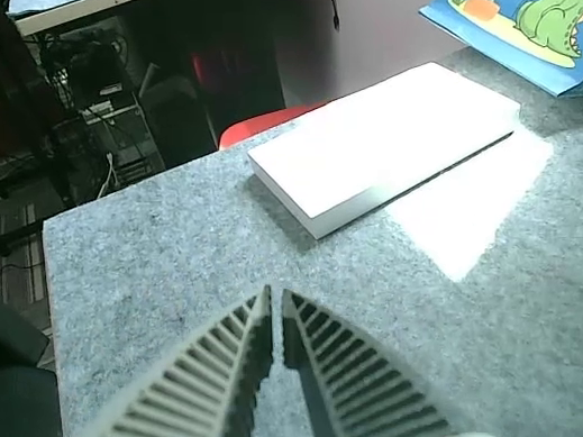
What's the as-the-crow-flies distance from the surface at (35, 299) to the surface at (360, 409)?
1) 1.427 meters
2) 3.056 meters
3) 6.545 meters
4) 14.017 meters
1) 1.427 meters

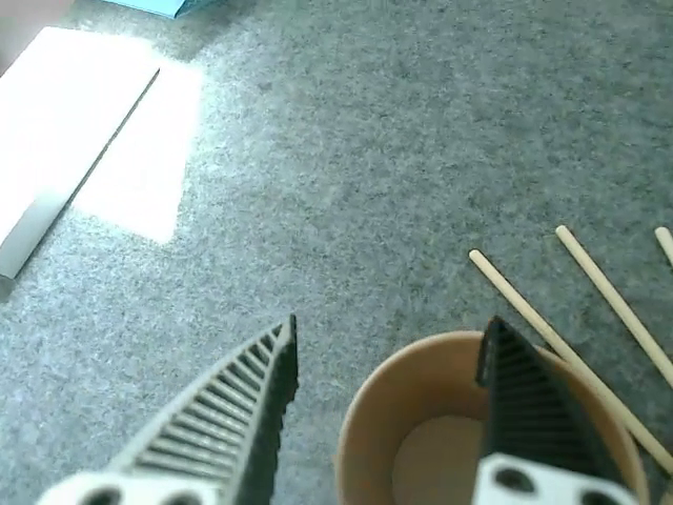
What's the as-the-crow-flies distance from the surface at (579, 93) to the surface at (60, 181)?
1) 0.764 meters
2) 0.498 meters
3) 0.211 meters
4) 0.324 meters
4) 0.324 meters

